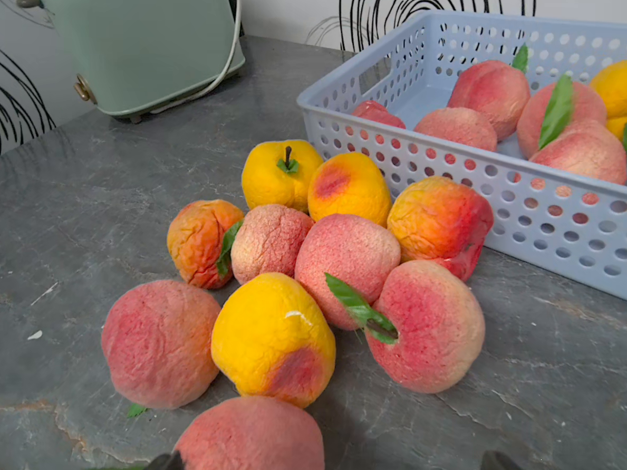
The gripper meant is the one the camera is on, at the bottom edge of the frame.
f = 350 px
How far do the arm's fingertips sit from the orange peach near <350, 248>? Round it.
5 in.
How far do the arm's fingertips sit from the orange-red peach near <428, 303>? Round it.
4 in.
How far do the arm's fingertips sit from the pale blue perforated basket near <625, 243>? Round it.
9 in.
